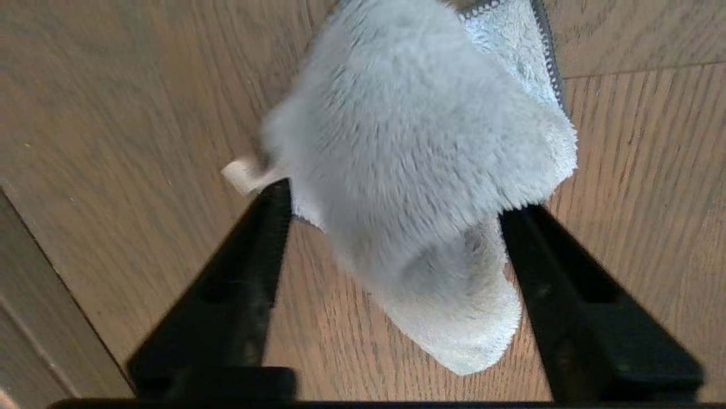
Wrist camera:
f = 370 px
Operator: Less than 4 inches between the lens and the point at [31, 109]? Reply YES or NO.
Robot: NO
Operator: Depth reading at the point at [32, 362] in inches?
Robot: 8.6 inches
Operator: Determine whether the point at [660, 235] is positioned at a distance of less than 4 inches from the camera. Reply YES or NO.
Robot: NO
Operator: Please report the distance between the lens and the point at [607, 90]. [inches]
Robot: 5.9 inches
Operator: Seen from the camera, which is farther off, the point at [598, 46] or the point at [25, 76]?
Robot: the point at [25, 76]
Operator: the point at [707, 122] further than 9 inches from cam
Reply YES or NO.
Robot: NO
